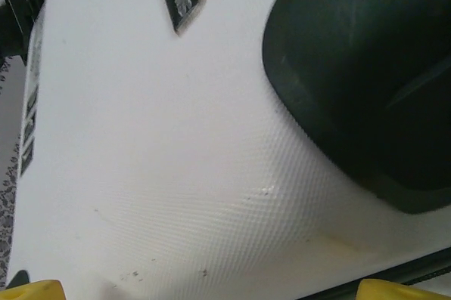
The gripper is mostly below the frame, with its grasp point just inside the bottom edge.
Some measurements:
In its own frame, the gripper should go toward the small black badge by 0.010 meters to the left and 0.082 meters up.
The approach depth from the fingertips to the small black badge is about 0.054 meters.
